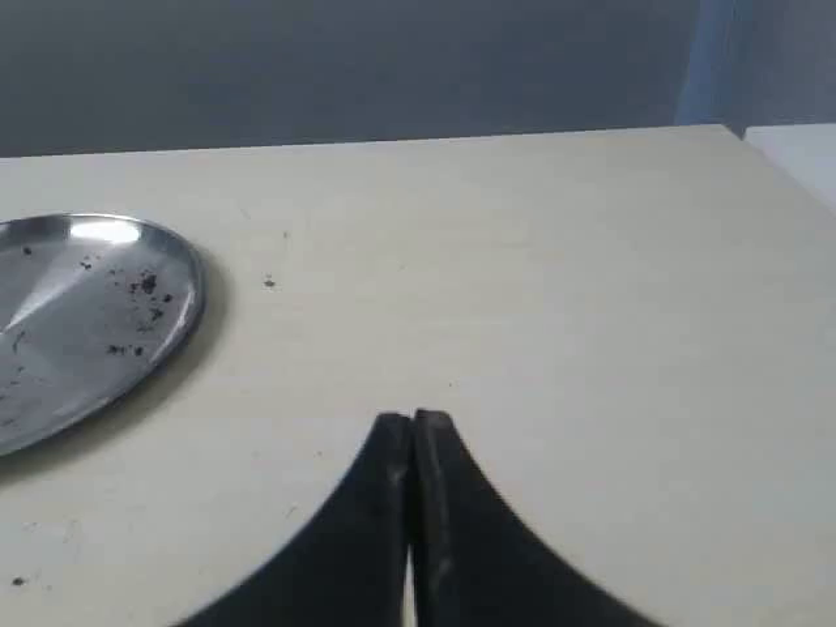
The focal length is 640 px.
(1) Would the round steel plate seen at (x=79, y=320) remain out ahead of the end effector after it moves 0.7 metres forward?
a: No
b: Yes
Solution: a: No
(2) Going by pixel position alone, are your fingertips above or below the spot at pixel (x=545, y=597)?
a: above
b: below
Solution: a: above
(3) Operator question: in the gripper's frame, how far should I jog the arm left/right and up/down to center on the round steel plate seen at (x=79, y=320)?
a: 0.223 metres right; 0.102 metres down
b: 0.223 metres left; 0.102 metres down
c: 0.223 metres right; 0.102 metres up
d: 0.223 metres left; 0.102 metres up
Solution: b: 0.223 metres left; 0.102 metres down
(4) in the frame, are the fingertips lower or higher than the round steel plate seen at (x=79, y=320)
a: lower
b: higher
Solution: a: lower
